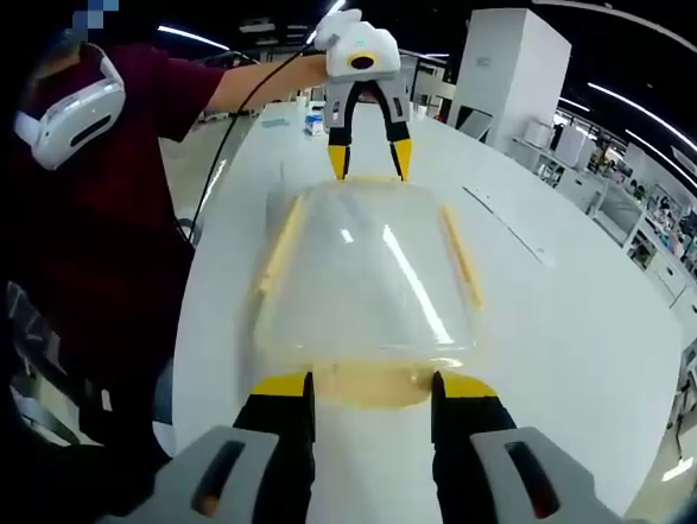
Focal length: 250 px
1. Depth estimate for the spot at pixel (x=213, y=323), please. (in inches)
9.7 inches
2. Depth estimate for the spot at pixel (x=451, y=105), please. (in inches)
119.2 inches
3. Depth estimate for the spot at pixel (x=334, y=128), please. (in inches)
10.2 inches
